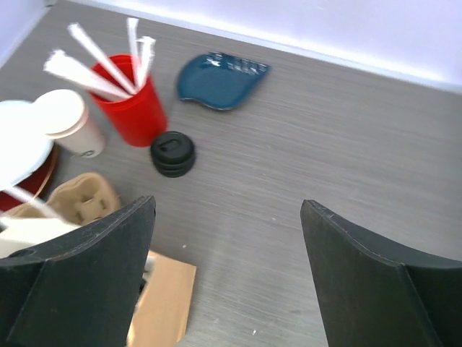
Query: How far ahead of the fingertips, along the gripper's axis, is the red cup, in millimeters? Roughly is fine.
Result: around 320 millimetres
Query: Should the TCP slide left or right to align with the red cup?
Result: left
